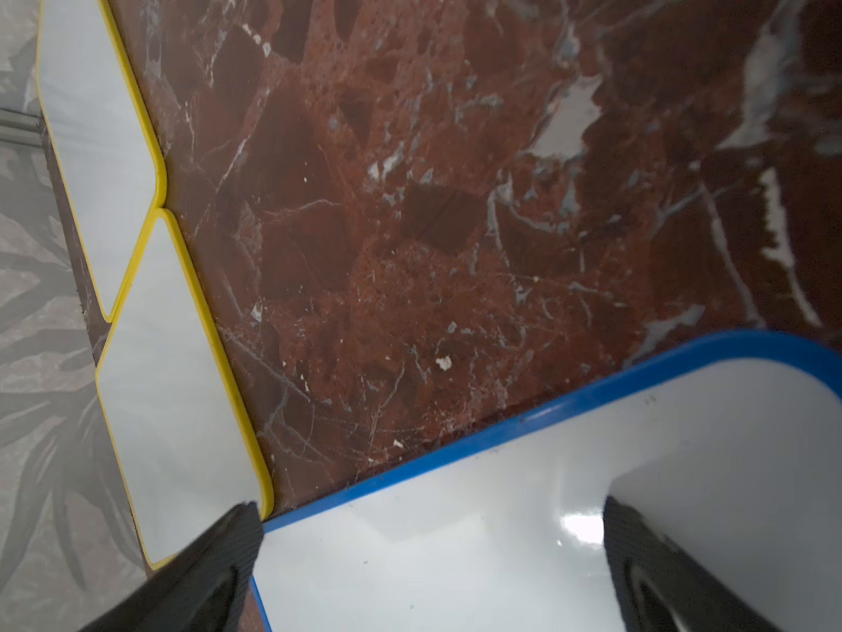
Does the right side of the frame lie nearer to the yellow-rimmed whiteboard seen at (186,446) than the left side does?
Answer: no
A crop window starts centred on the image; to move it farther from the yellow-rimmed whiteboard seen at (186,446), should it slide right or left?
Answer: right
